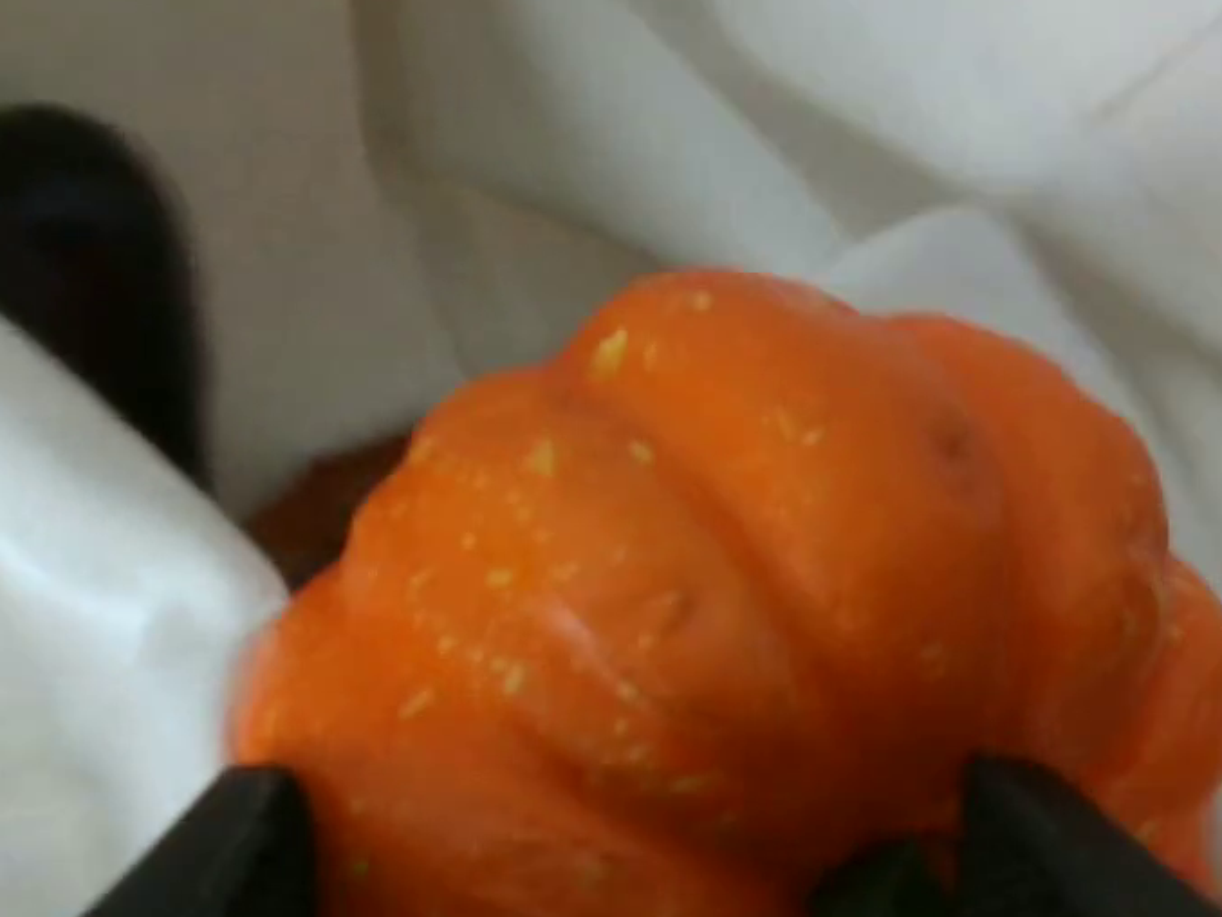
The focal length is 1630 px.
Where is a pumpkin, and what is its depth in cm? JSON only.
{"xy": [753, 569], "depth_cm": 11.2}
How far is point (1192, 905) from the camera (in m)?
0.092
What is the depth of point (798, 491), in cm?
11.2
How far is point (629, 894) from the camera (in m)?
0.110
